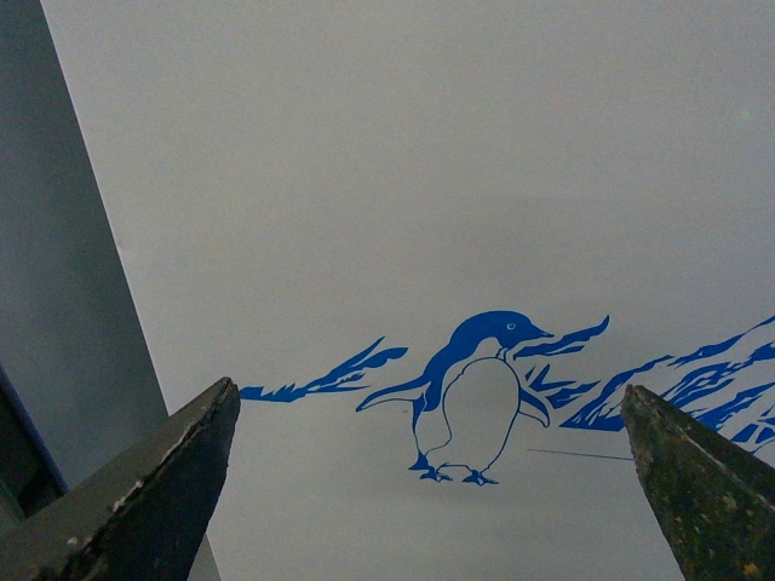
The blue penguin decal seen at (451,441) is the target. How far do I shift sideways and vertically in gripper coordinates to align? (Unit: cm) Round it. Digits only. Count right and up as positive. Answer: 3, -14
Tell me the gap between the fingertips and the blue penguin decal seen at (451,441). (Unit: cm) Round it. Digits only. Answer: 19
